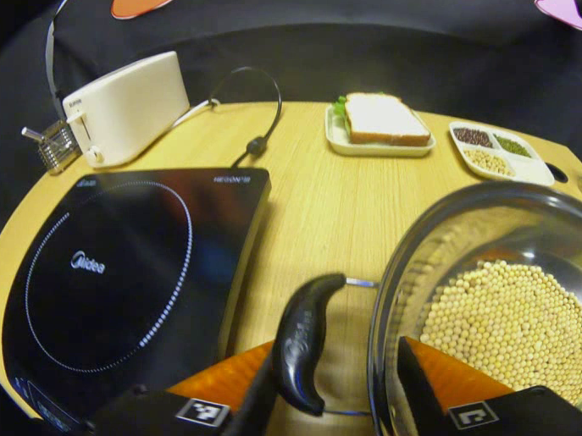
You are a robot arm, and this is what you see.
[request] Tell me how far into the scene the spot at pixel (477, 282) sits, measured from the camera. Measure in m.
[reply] Close to 0.159m.
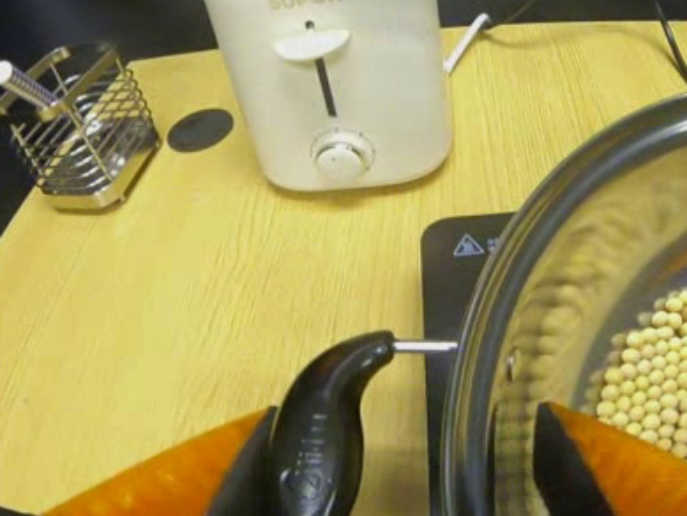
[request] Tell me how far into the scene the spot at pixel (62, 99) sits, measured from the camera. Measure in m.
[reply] Close to 0.298m.
